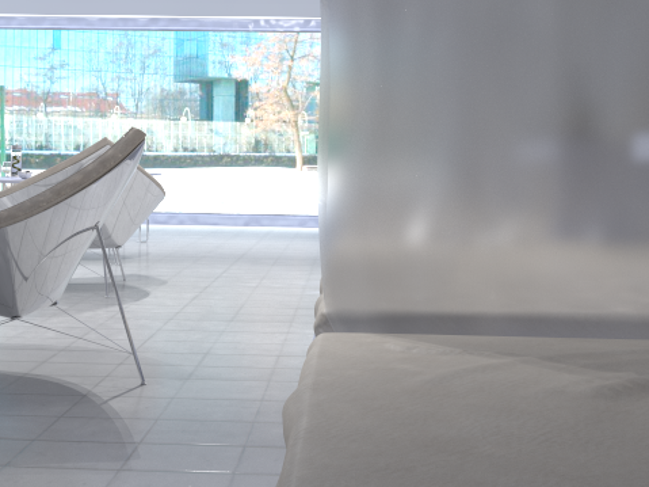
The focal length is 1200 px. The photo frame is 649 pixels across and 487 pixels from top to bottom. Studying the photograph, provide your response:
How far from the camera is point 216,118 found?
1325 cm

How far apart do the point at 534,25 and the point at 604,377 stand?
0.76 meters

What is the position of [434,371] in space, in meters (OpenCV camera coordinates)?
(0.14, 0.16, 1.56)

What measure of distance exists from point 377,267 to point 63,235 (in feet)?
5.08

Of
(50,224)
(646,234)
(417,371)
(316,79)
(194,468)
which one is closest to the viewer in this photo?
(417,371)

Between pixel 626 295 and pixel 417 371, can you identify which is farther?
pixel 626 295

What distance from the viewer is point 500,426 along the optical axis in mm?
1258

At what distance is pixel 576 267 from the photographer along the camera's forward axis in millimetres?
2094

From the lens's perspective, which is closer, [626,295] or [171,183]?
[626,295]

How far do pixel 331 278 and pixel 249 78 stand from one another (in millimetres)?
11351

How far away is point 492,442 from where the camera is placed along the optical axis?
1192mm

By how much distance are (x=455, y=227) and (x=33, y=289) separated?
1689mm

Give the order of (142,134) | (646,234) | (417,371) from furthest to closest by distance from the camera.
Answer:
(142,134), (646,234), (417,371)

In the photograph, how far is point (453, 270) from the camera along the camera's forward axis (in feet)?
6.75

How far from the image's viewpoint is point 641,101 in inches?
80.6

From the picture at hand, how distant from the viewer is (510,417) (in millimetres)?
1297

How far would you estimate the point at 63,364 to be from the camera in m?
3.85

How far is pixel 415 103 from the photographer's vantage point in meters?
2.07

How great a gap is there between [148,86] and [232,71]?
0.95m

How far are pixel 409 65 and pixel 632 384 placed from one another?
2.69 feet

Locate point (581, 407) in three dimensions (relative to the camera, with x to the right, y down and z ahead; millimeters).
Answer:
(283, 180, 1332)

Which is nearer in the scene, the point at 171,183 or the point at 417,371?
the point at 417,371

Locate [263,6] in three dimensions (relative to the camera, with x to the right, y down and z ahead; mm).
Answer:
(-581, -2252, 11390)
